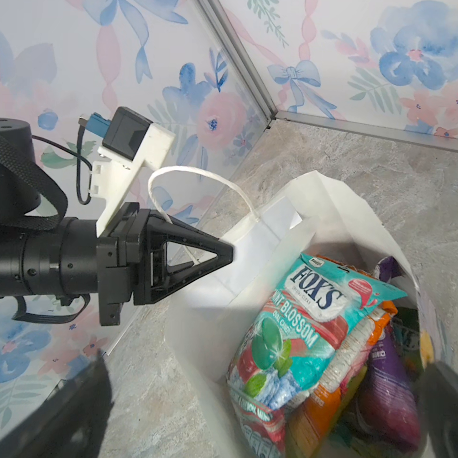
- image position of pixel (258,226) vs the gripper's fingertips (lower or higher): higher
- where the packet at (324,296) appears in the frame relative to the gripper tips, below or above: above
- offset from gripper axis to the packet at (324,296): 5 cm to the right and 9 cm down
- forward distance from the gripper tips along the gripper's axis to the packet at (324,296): 13 cm
